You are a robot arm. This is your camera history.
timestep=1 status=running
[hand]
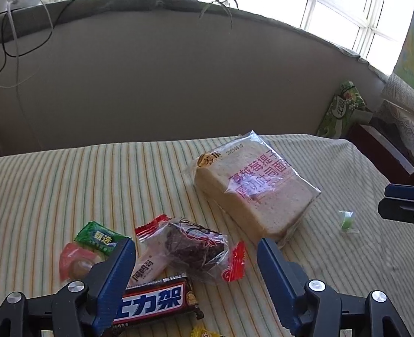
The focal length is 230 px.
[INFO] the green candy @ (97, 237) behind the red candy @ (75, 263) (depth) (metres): 0.028
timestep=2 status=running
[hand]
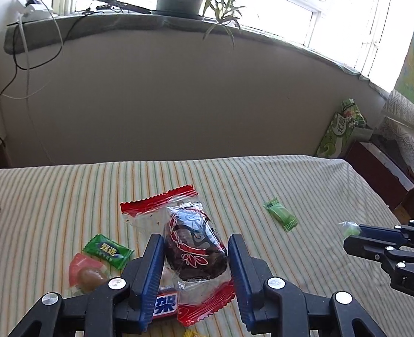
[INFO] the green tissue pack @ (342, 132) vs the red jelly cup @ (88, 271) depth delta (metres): 0.642
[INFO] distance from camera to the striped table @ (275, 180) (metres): 0.333
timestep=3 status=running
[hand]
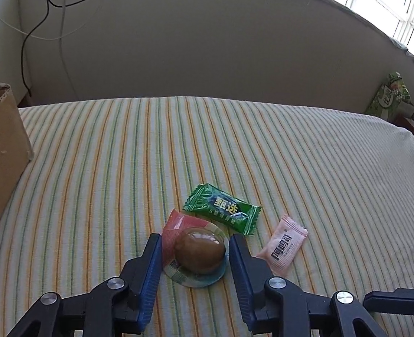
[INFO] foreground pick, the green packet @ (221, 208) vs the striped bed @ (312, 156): green packet
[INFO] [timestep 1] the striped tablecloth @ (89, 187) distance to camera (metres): 0.212
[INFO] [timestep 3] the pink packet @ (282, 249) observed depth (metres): 0.129
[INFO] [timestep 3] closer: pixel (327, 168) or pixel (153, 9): pixel (327, 168)
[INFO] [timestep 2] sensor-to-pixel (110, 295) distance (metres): 0.065
